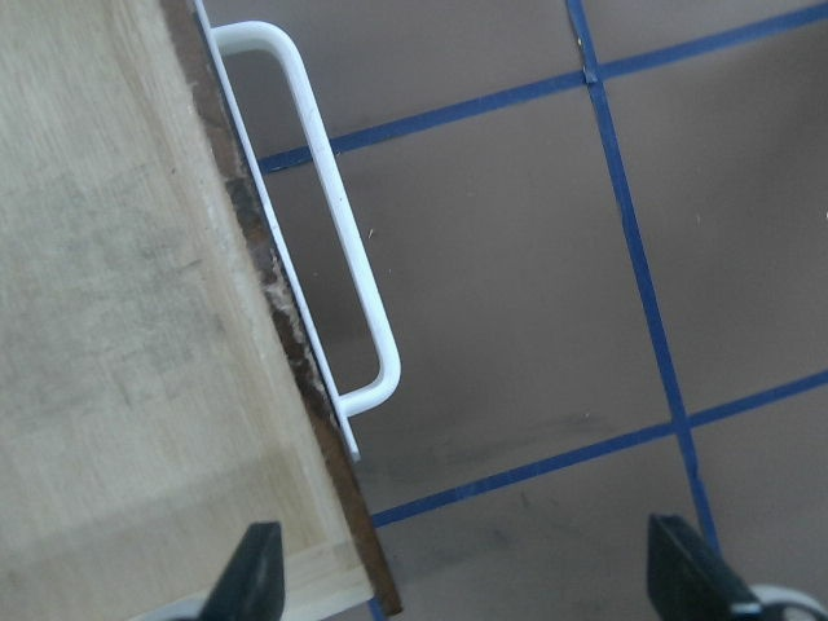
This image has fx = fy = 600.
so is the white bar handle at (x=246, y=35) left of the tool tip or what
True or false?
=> true
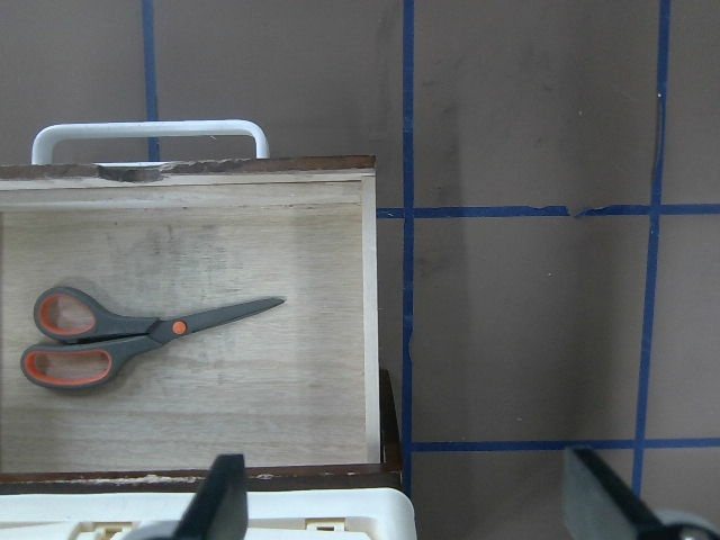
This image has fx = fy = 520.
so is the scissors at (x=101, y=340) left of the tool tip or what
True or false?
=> true
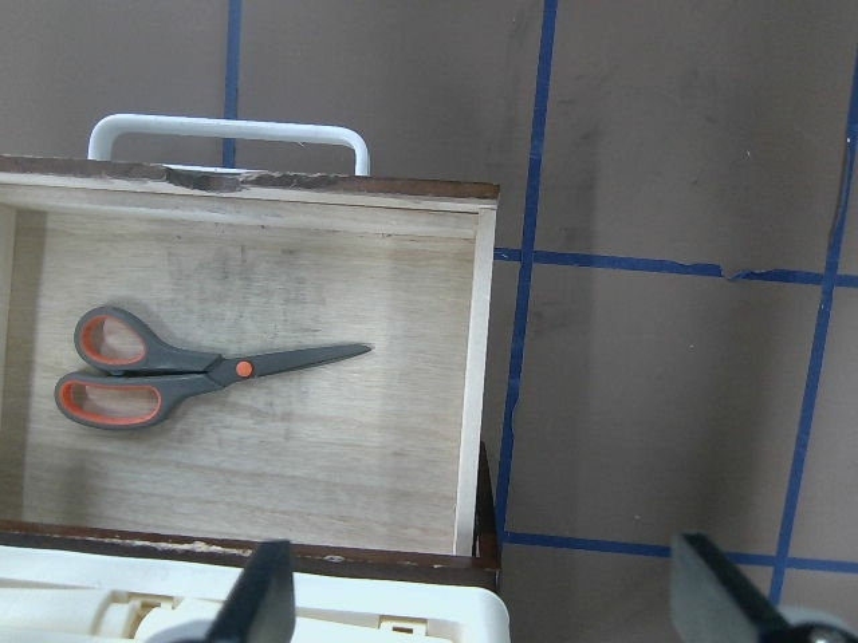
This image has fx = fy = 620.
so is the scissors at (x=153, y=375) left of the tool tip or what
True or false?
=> true
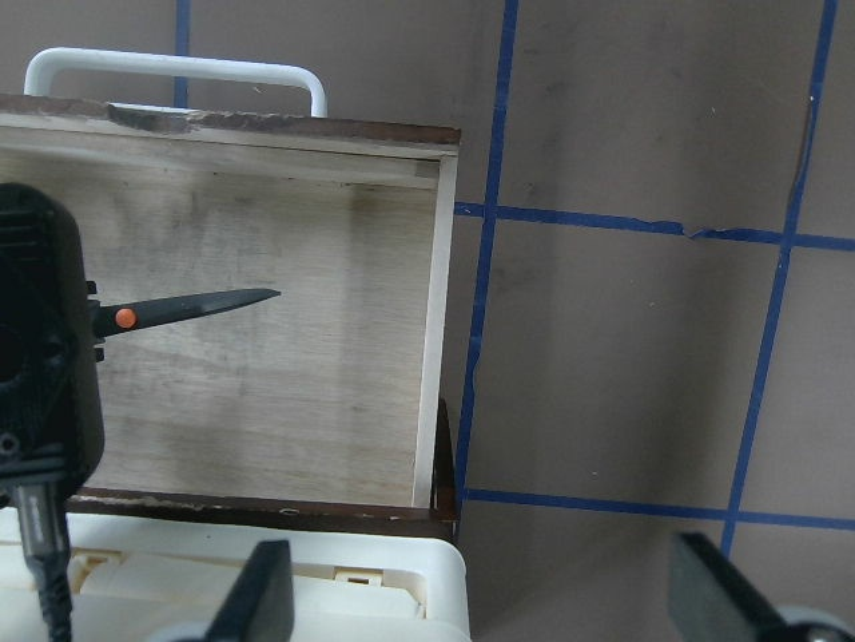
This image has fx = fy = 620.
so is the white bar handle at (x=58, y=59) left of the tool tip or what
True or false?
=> true
